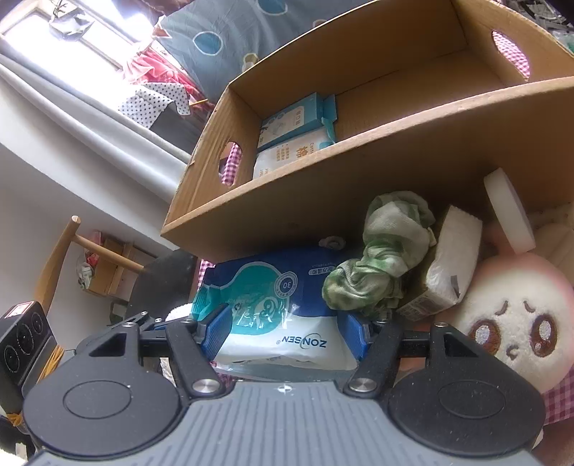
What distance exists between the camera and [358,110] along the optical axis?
0.31 metres

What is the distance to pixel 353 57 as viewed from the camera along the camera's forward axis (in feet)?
0.95

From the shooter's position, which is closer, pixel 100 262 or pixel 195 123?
pixel 100 262

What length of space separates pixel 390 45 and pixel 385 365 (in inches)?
14.60

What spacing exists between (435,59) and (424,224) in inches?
11.49

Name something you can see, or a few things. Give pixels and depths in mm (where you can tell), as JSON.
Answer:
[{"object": "white tissue packet", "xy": [454, 258], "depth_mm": 119}, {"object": "crumpled green cloth", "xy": [384, 251], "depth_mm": 133}, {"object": "round-faced plush toy", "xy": [517, 319]}]

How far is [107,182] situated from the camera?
0.94 meters

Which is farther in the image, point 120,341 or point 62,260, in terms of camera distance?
point 62,260

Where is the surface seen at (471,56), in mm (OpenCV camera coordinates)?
(239, -243, 216)

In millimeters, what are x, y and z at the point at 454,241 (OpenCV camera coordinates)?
(89, -2, 123)

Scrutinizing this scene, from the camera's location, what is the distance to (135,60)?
4.655ft

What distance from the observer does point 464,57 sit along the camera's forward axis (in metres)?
0.23

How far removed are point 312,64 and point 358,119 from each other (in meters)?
0.11

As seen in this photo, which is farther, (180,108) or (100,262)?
(180,108)

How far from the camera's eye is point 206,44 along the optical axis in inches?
53.40

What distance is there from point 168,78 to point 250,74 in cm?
177.5

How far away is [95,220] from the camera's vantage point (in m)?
1.02

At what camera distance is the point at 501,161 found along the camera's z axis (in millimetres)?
111
